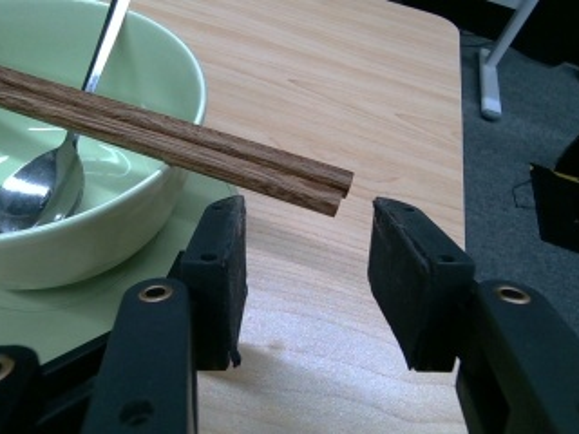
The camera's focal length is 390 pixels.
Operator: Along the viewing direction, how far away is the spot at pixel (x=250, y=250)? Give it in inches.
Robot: 7.1
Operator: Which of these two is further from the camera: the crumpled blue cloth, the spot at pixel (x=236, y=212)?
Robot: Not visible
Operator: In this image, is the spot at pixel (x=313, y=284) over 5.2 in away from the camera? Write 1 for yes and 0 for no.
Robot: 1
